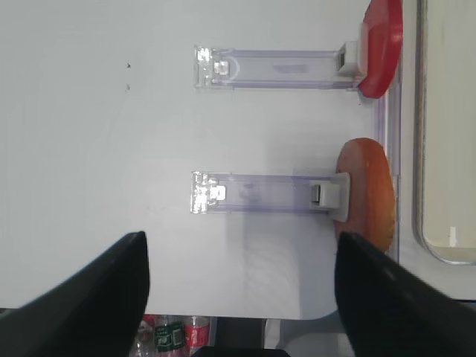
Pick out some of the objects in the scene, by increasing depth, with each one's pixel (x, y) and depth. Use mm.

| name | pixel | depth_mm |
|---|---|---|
| beige tray | [445, 219] | 330 |
| clear plastic rail | [211, 192] | 335 |
| clear plastic rail | [232, 68] | 338 |

